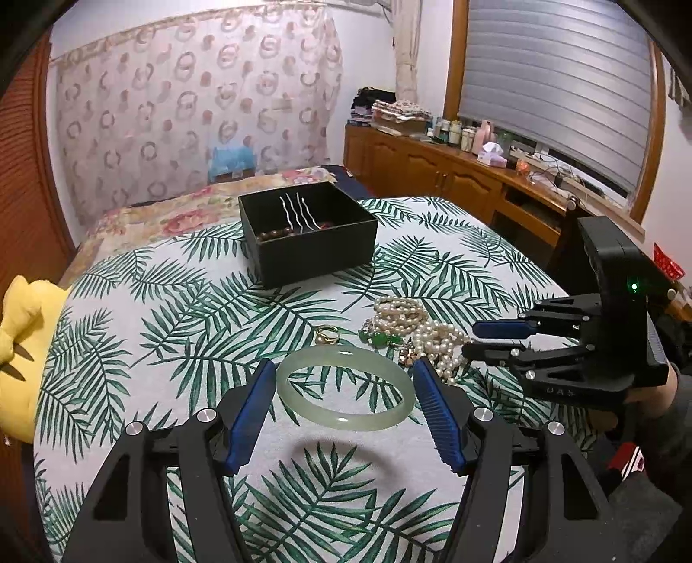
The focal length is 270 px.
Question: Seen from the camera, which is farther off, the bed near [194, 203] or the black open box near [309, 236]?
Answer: the bed

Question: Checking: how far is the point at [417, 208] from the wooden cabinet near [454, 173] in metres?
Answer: 1.082 m

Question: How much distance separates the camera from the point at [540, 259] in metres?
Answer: 1.177 m

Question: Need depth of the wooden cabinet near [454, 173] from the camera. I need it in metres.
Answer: 1.269 m

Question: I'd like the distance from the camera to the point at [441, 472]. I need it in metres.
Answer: 0.144 m

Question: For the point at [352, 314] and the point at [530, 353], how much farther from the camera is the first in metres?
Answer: 0.091 m

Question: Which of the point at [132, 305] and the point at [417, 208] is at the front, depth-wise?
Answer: the point at [132, 305]

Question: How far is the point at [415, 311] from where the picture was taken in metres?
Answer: 0.239 m

